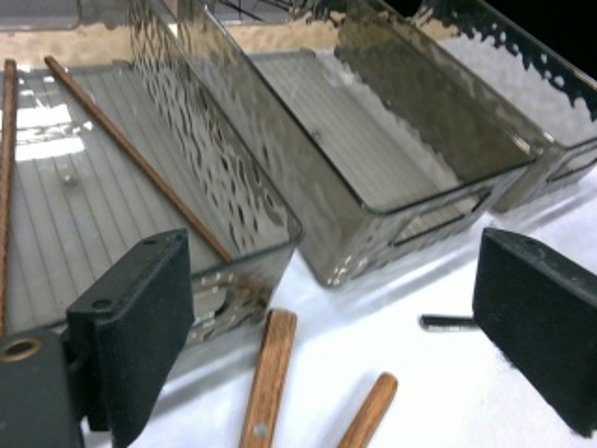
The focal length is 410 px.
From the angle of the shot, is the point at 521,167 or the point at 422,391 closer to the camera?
the point at 422,391

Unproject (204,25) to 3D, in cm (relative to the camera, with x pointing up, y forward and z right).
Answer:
(14.2, 28.9, -6.7)

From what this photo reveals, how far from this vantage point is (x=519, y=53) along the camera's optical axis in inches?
16.82

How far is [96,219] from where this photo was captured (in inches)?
9.51

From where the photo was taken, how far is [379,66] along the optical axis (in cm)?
37.5

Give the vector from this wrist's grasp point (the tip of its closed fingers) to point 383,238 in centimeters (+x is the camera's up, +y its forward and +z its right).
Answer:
(0.0, 11.1, 3.6)

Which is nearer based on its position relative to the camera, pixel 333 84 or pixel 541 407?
pixel 541 407

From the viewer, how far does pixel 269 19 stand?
1.262 ft

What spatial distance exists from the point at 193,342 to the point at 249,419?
46 mm

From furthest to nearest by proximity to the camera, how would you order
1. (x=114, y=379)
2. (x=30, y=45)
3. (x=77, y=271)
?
(x=30, y=45)
(x=77, y=271)
(x=114, y=379)

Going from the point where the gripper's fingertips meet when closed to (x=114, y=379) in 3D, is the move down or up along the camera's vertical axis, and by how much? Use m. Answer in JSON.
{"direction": "down", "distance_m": 0.018}

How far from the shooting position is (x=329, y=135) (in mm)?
350

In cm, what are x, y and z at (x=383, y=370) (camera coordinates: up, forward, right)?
(-8.3, 22.9, 4.8)

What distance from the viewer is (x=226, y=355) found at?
8.36 inches

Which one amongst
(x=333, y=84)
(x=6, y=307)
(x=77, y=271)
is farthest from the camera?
(x=333, y=84)

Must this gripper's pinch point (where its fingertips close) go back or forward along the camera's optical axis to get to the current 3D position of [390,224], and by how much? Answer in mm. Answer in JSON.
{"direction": "forward", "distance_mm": 99}

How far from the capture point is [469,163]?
30.9cm

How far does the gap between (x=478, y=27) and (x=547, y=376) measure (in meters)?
0.483

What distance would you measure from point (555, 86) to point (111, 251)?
0.437 metres

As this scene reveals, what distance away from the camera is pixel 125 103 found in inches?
12.27

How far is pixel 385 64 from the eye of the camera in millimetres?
368

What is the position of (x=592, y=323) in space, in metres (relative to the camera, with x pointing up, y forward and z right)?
(-0.016, 0.066, 0.048)

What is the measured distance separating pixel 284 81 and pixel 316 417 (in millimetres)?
298

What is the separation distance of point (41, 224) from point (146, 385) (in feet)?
0.651

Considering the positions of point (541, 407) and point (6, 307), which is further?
point (541, 407)

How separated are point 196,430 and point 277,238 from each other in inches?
3.82

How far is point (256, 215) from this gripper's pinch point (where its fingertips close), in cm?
10.5
